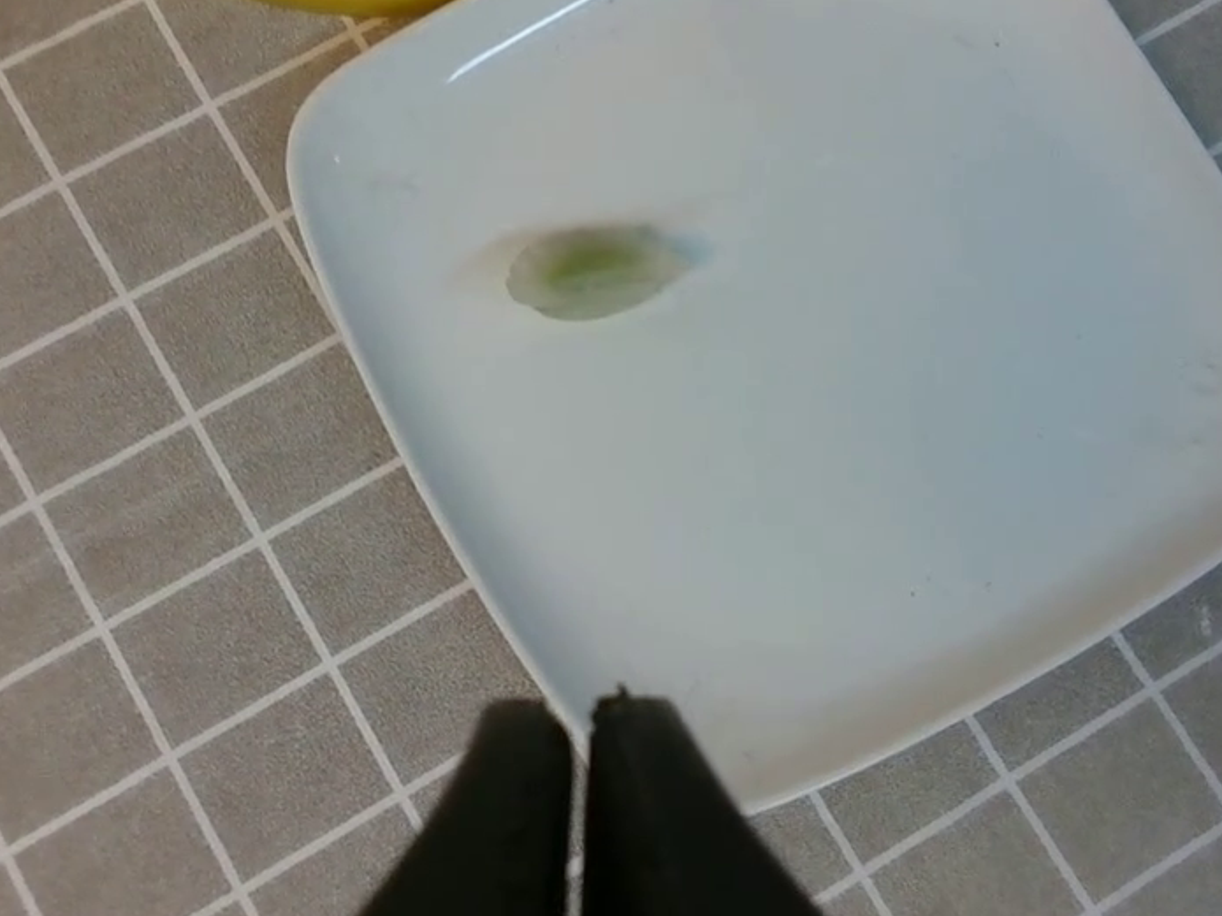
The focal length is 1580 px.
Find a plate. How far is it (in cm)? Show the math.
Position in the image: (818, 489)
Endpoints: (434, 514), (1168, 98)
Span in the image = sqrt((1168 - 434)^2 + (514 - 98)^2) = 844 px
Real span: about 23.8 cm
Distance from the camera = focal length * real span / span in the image = 1580 * 23.8 / 844 = 44.6 cm
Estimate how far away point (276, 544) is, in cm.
43.1
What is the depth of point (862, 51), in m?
0.465
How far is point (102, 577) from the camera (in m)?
0.427
